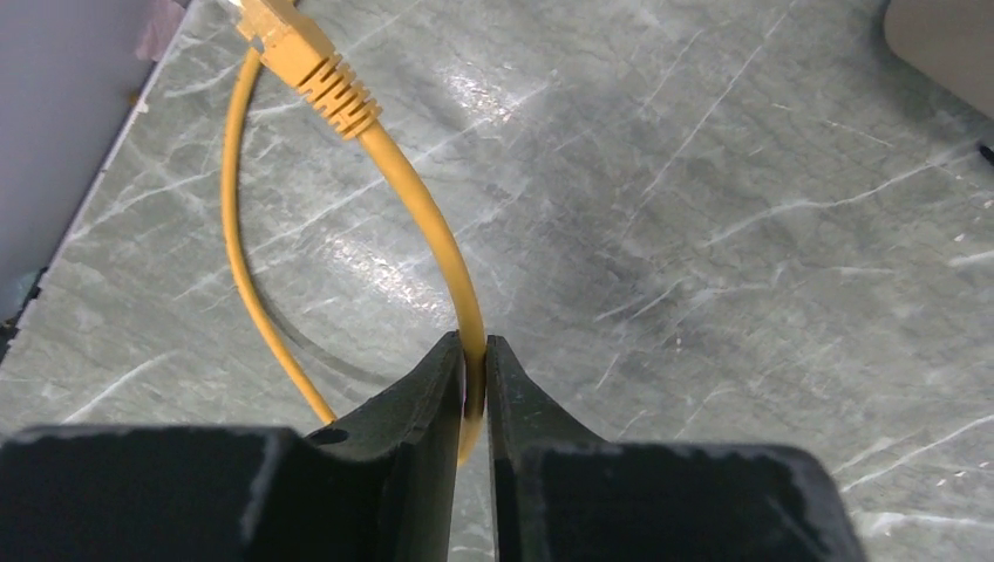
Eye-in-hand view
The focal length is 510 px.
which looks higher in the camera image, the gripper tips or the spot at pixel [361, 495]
The gripper tips are higher in the camera image.
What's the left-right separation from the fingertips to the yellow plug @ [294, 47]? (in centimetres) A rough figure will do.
The sideways correction needed to align the end effector with the yellow plug @ [294, 47] is 4 centimetres to the left.
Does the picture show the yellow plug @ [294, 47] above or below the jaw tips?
The yellow plug @ [294, 47] appears above the jaw tips in the picture.
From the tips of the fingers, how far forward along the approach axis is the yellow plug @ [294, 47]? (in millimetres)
The remaining forward travel before the fingers are even with the yellow plug @ [294, 47] is 21 millimetres.
